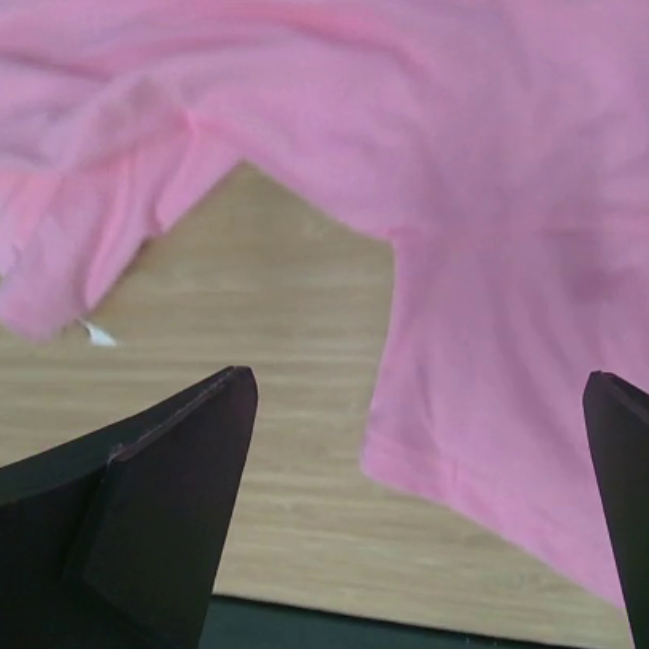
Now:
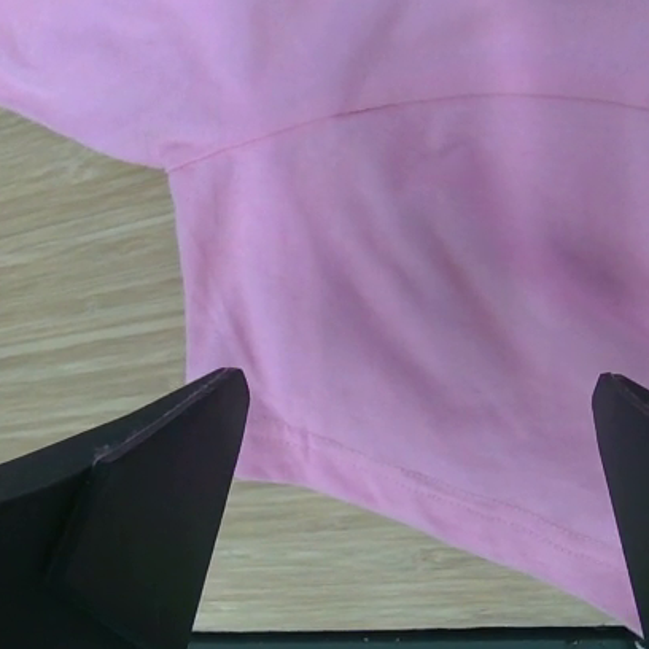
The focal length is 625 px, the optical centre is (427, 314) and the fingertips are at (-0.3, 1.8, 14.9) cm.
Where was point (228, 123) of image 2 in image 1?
[449, 219]
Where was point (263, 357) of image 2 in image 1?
[435, 400]
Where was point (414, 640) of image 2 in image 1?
[508, 647]
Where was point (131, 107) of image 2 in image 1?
[375, 194]
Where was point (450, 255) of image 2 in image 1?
[602, 349]
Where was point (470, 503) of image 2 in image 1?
[583, 543]
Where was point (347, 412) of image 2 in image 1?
[495, 454]
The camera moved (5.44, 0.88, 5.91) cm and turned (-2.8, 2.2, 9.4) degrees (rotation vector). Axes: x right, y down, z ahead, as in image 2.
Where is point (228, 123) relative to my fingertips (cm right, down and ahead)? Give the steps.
In image 1: (449, 219)
Lens distortion: small
Corrected for the turn = (449, 219) rotated by (2.8, -2.2, -9.4) degrees = (407, 187)
Disparity in x = 407 - 228 = 179 px
Pixels from centre = 407 - 427 = -20 px
Depth = (focal length * move right - pixels from centre * move ahead) / disparity = (625 * 5.44 - (-20) * 5.91) / 179 = (3400 - (-118.2)) / 179 = 3518.2 / 179 = 19.7 cm
Right of the camera = (x - centre x) * depth / focal length = (228 - 427) * 19.7 / 625 = -6.3 cm
Down from the camera = (y - centre y) * depth / focal length = (123 - 314) * 19.7 / 625 = -6.0 cm
Offset = (right, down, depth) - fingertips = (-6.3, -6.0, 19.7) - (-0.3, 1.8, 14.9) = (-6.0, -7.8, 4.8) cm
Would the fingertips close on that exact spot? no
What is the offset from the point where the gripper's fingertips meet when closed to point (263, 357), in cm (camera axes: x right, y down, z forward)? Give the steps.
In image 1: (435, 400)
Lens distortion: small
Corrected for the turn = (435, 400) rotated by (2.8, -2.2, -9.4) degrees = (422, 369)
Disparity in x = 422 - 263 = 159 px
Pixels from centre = 422 - 427 = -5 px
Depth = (focal length * move right - pixels from centre * move ahead) / disparity = (625 * 5.44 - (-5) * 5.91) / 159 = (3400 - (-29.55)) / 159 = 3429.55 / 159 = 21.6 cm
Right of the camera = (x - centre x) * depth / focal length = (263 - 427) * 21.6 / 625 = -5.7 cm
Down from the camera = (y - centre y) * depth / focal length = (357 - 314) * 21.6 / 625 = 1.5 cm
Offset = (right, down, depth) - fingertips = (-5.7, 1.5, 21.6) - (-0.3, 1.8, 14.9) = (-5.4, -0.3, 6.7) cm
Would the fingertips close on that exact spot? no
